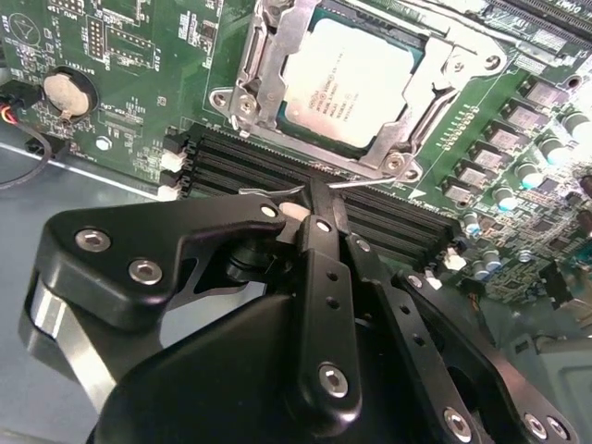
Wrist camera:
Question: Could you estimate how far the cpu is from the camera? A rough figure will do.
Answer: about 14cm

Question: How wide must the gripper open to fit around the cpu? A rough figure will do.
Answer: about 5cm

